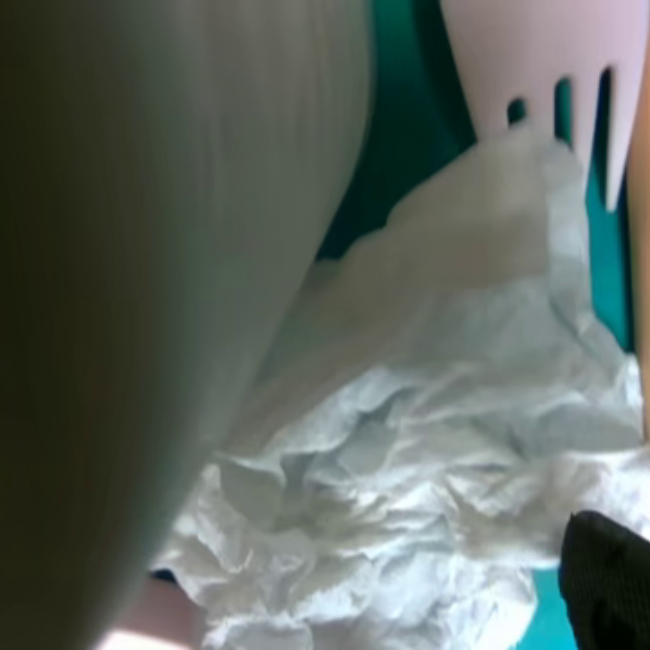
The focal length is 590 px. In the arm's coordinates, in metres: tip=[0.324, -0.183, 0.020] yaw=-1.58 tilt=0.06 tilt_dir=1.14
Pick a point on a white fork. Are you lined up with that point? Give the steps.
White fork: pixel (528, 44)
Where the gripper would land: (314, 495)
Gap right in the image ~ 0.026 m
Gap up in the image ~ 0.072 m
Image right, in the arm's axes = (cos(yaw), sin(yaw)) = (cos(-1.58), sin(-1.58)) = (-0.009, -1.000)
Image up, in the arm's axes = (-sin(yaw), cos(yaw)) = (1.000, -0.009)
Move = gap right * image right + gap up * image up = 0.026 * (-0.009, -1.000) + 0.072 * (1.000, -0.009) = (0.072, -0.027) m
Goal = tip + move = (0.324, -0.183) + (0.072, -0.027) = (0.396, -0.210) m
Length of the move = sqrt(0.072**2 + (-0.027)**2) = 0.077 m
Lined up (within 0.02 m)? 0.077 >= 0.02, so no
